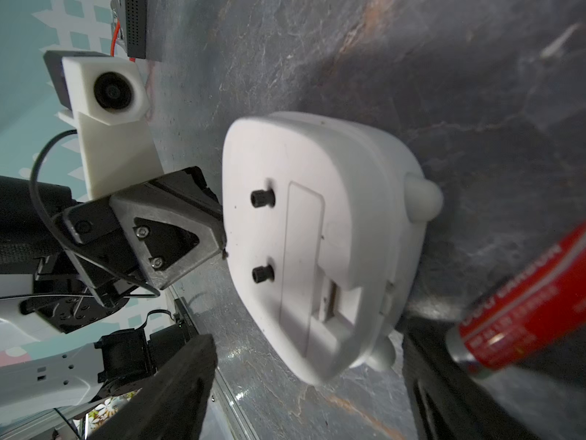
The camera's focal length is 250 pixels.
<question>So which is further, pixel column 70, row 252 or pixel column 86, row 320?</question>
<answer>pixel column 86, row 320</answer>
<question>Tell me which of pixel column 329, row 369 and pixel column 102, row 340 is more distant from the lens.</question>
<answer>pixel column 102, row 340</answer>
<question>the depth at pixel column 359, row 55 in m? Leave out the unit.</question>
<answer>0.094</answer>
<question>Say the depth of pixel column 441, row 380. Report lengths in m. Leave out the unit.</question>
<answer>0.071</answer>
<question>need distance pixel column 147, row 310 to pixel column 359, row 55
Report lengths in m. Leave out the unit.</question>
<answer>0.799</answer>
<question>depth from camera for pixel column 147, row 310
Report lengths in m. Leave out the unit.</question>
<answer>0.708</answer>
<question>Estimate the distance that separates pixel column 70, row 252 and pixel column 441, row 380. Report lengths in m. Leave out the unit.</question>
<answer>0.208</answer>
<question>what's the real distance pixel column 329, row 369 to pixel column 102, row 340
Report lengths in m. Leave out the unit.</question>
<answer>0.470</answer>
